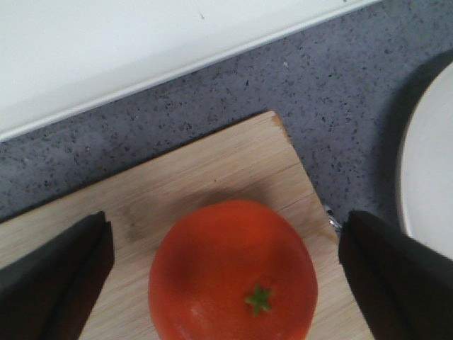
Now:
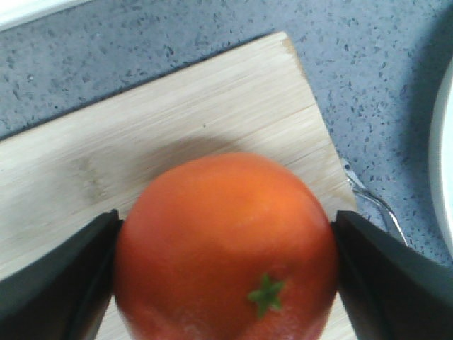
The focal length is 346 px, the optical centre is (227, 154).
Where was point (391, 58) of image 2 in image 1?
[360, 126]
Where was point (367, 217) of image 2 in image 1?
hidden
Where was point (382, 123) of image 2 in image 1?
[358, 176]
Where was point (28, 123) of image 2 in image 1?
[84, 182]
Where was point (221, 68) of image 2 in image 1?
[227, 137]
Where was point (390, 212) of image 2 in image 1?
hidden
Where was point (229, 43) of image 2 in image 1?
[233, 119]
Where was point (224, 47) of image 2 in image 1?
[229, 122]
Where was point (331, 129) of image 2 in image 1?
[316, 182]
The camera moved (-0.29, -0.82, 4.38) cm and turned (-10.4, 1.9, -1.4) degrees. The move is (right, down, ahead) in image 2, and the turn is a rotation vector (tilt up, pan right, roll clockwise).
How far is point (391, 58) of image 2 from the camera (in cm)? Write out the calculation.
In image 1: (360, 126)
Lens distortion: small
With the camera's turn undone = (360, 126) rotated by (10.4, -1.9, 1.4) degrees = (352, 65)
Parallax in x = 352 - 391 = -39 px
Pixels from centre = 352 - 227 = 125 px
Depth = (focal length * move right - pixels from centre * move ahead) / parallax = (346 * (-0.29) - 125 * 4.38) / (-39) = (-100.34 - 547.5) / (-39) = -647.84 / (-39) = 16.6 cm
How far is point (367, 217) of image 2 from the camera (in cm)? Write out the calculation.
In image 1: hidden, so can't triangulate
Depth by eye: about 16.9 cm
